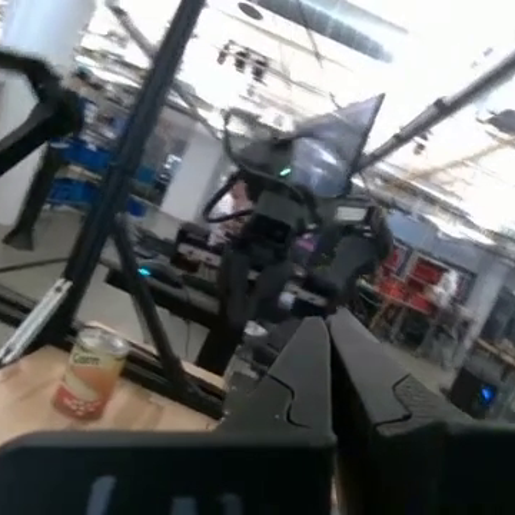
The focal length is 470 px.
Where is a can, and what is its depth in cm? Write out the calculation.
Location: (100, 351)
Endpoints: (74, 416), (108, 331)
Span in the image = √((108 - 74)² + (416 - 331)²) = 92 px
Actual span ≈ 11.3 cm
Distance = focal length · actual span / span in the image = 470 · 11.3 / 92 = 57.7 cm
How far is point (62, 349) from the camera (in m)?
0.75
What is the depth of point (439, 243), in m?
4.97
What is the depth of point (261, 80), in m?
4.83
